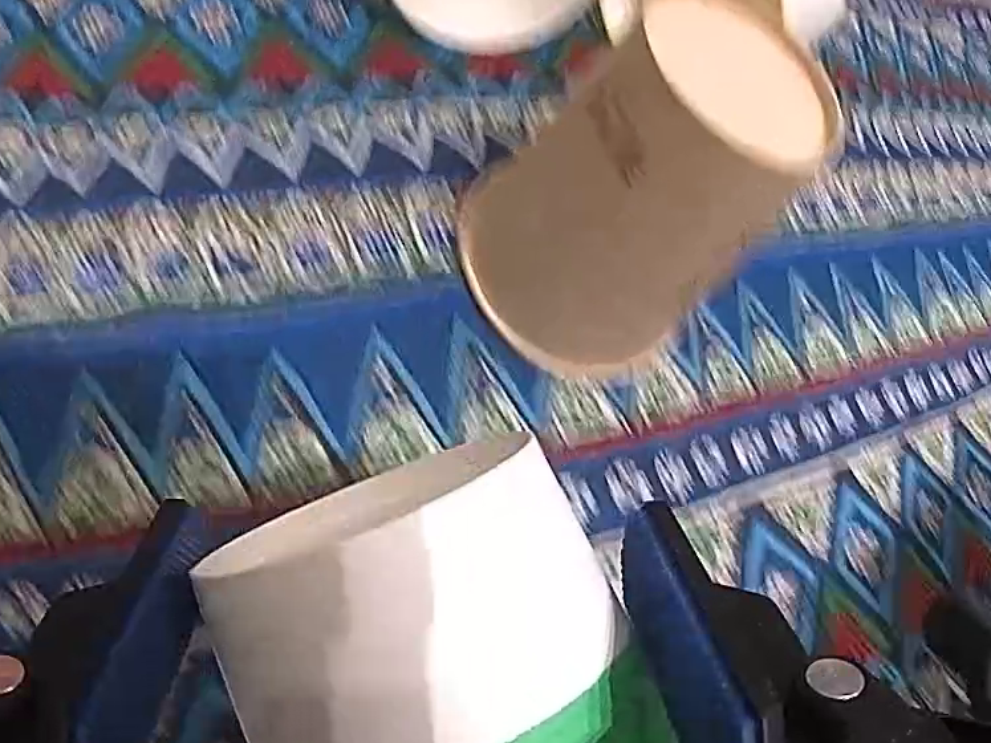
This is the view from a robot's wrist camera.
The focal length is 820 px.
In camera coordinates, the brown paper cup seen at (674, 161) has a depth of 15.3 cm.
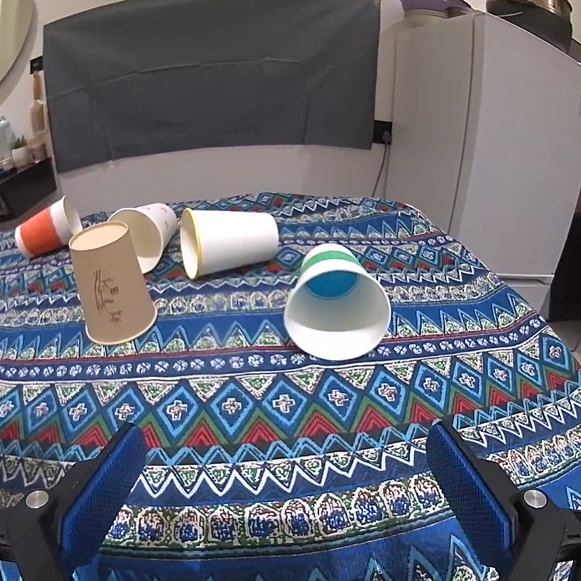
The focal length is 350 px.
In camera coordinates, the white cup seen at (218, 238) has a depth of 32.3 cm.
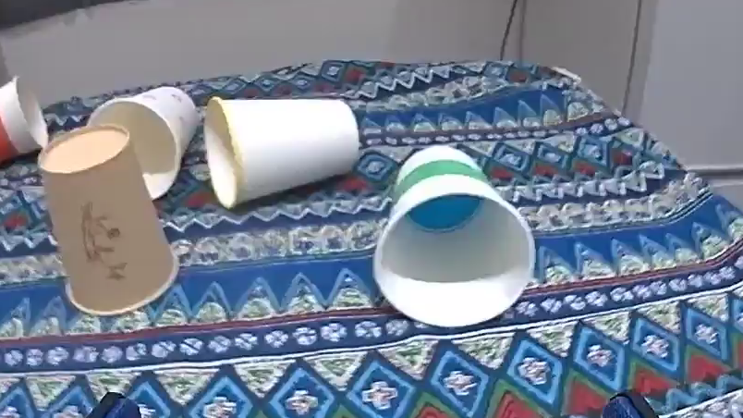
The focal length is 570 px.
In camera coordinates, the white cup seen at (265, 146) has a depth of 34.9 cm.
